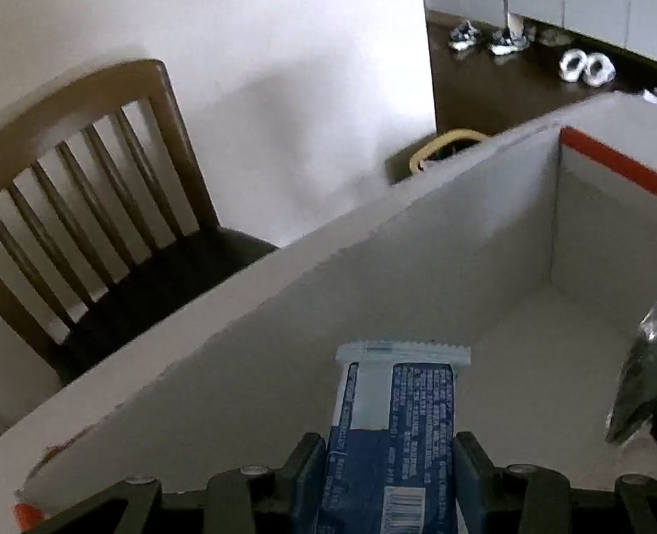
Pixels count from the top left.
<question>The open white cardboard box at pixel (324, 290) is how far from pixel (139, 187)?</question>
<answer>approx. 0.792 m</answer>
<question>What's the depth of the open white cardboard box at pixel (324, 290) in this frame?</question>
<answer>approx. 0.182 m</answer>
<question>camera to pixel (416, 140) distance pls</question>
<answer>approx. 1.282 m</answer>
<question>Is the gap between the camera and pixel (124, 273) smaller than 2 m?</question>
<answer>yes</answer>
